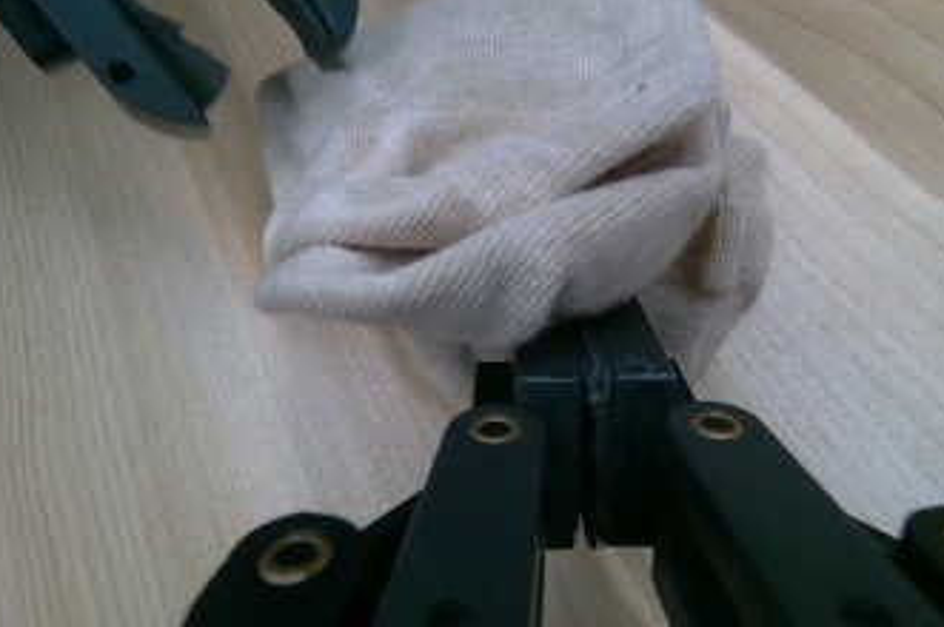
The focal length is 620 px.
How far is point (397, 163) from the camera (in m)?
0.091
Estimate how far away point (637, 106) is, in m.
0.085
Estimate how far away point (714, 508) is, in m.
0.051
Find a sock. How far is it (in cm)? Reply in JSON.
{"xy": [511, 186], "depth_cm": 7.9}
